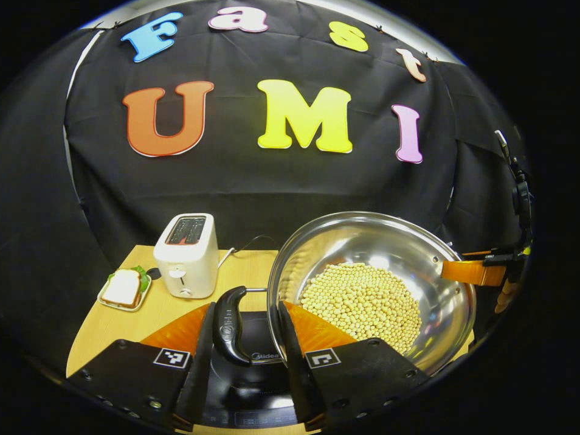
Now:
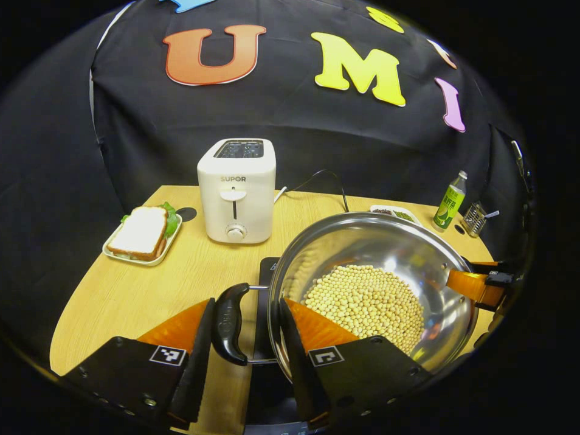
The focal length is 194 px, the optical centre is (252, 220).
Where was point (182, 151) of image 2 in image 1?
[149, 217]
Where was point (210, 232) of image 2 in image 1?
[170, 290]
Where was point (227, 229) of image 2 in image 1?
[179, 291]
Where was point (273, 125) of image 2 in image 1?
[222, 192]
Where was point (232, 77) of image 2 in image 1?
[183, 148]
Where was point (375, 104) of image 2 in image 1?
[319, 156]
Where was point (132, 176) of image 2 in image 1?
[112, 233]
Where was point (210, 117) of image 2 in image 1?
[169, 187]
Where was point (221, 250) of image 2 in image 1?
[179, 302]
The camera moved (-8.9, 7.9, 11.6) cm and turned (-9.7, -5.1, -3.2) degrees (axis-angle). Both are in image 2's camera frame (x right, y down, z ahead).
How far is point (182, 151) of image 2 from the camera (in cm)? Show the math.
In image 1: (149, 217)
Lens distortion: too large to triangulate
Estimated depth ≈ 49.3 cm
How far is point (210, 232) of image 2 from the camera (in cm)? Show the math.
In image 1: (170, 290)
Lens distortion: too large to triangulate
Estimated depth ≈ 29.6 cm
